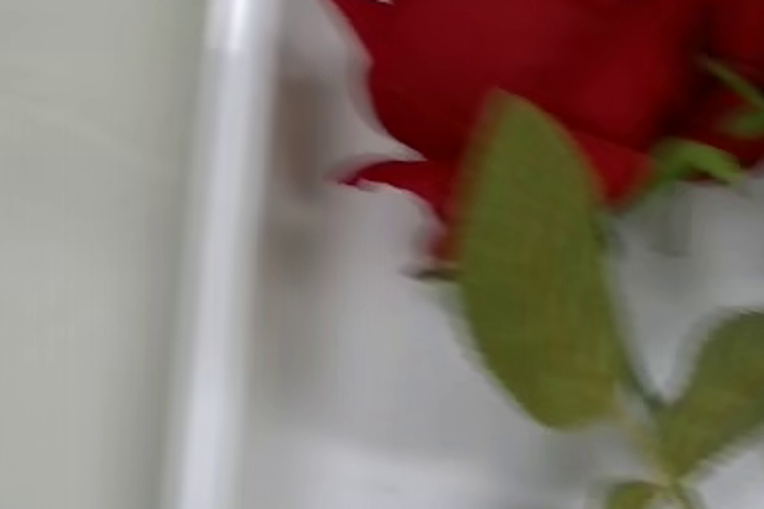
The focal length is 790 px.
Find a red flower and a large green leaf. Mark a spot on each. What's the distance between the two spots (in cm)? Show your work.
Red flower: at (608, 15), depth ≈ 14.7 cm
Large green leaf: at (527, 238), depth ≈ 14.1 cm
Gap in the image plane ≈ 4.6 cm
Depth gap = 14.7 - 14.1 = 0.6 cm
Distance = √(gap in the image plane² + depth gap²) = √(4.6² + 0.6²) = 4.6 cm
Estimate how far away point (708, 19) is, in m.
0.15
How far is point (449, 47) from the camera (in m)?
0.14
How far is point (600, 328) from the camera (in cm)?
15.4
